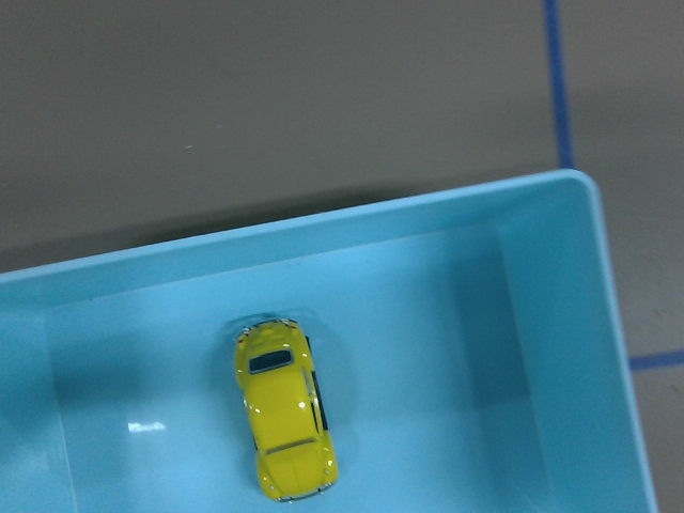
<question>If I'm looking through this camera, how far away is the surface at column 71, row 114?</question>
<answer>~36.4 cm</answer>
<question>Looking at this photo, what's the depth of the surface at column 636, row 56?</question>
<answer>~39.1 cm</answer>
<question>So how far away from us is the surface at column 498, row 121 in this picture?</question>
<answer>~39.2 cm</answer>
